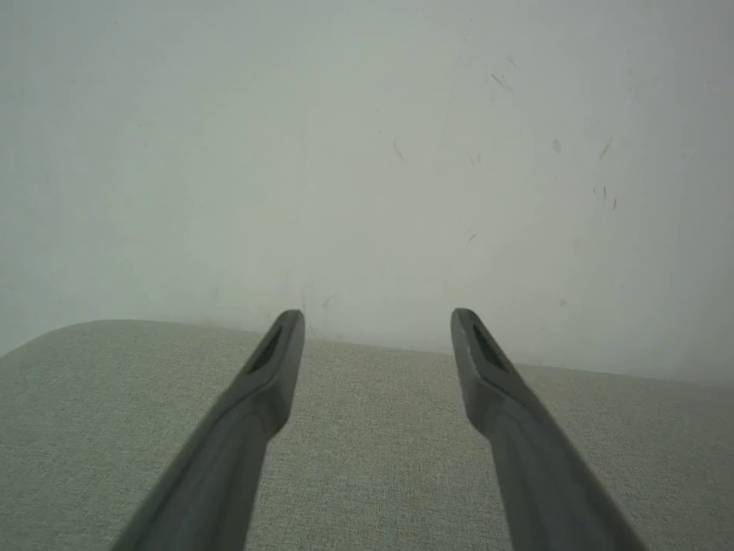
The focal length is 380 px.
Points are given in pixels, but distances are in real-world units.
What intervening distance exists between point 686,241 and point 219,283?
0.64m

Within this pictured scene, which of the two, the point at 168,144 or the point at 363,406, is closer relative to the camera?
the point at 363,406

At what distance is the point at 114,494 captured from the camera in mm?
245

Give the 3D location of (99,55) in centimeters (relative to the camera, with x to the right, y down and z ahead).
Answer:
(-31.5, -25.9, 44.0)

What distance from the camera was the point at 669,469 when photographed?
268 mm

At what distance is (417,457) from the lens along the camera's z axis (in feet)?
0.92

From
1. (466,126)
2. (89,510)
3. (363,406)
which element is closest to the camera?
(89,510)

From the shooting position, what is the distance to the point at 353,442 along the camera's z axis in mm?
293

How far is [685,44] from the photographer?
392mm

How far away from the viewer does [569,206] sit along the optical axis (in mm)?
460

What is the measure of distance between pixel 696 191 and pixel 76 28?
782 mm

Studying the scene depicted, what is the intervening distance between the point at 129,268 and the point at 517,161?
546mm

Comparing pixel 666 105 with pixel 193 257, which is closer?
pixel 666 105

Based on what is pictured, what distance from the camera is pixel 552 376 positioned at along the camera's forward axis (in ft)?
1.25

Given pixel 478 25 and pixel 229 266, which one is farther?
pixel 229 266

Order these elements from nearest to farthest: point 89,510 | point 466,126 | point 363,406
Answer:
1. point 89,510
2. point 363,406
3. point 466,126

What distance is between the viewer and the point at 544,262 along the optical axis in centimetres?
49.0

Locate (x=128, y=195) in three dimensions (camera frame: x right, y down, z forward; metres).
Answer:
(-0.315, -0.106, 0.507)

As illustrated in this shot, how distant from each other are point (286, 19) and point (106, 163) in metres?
0.29

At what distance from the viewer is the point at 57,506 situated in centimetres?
23.3

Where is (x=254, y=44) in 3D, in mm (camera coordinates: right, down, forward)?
(-128, -261, 421)

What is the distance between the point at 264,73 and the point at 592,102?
38.3 cm

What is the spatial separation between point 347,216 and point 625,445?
0.37 m
